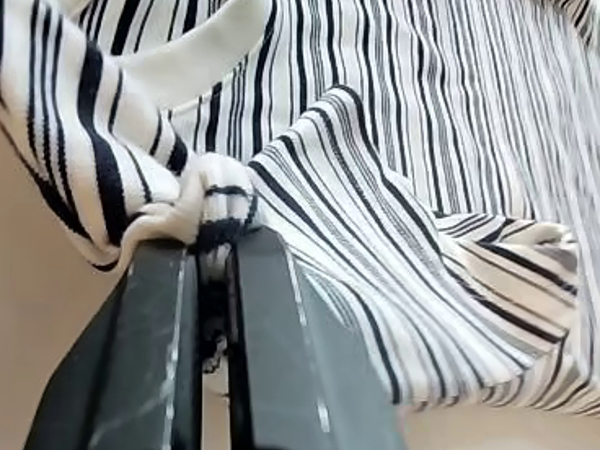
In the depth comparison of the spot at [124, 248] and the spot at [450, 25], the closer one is the spot at [124, 248].
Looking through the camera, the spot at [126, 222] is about 8 cm away.
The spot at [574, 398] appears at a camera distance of 24 cm.
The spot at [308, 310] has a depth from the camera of 7 cm.
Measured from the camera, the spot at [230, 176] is 9 cm away.
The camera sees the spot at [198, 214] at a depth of 8 cm.
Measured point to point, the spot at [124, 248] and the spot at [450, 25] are 26 cm apart.
